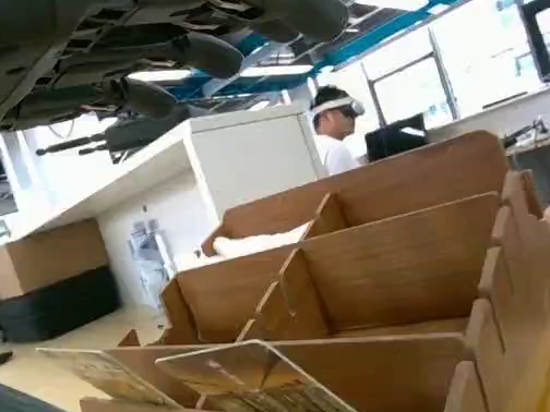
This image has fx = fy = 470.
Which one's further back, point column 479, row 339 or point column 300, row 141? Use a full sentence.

Of point column 479, row 339 and point column 300, row 141, the more distant from the viewpoint is point column 300, row 141.

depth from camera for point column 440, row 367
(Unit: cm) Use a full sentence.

The camera sees point column 440, row 367 at a depth of 14.0 cm.

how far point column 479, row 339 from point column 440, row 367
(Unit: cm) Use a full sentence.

In the real scene, point column 479, row 339 and point column 440, row 367 are separated by 1.7 cm, point to point.

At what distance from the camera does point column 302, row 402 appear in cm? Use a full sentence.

The distance from the camera to point column 302, row 402 comes out to 13.3 cm.

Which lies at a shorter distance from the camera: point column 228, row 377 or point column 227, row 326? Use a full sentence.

In this photo, of point column 228, row 377 and point column 227, row 326, the one closer to the camera is point column 228, row 377.

